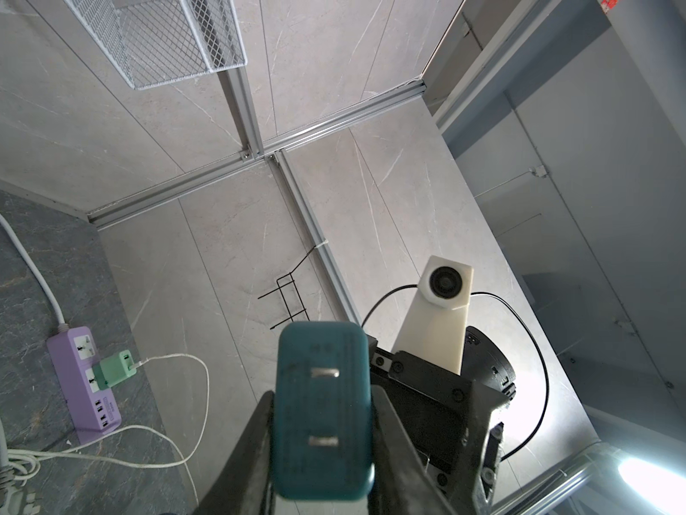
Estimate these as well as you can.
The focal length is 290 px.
The z-distance from the camera to point (194, 155) is 26 inches.
The teal plug adapter at pixel (323, 414) and the green adapter at pixel (114, 367) sit about 20 inches from each other.
Measured from the camera, the green adapter at pixel (114, 367) is 17 inches away.
The purple strip at pixel (83, 379) and the teal plug adapter at pixel (323, 414) differ in depth, and the closer of them is the teal plug adapter.
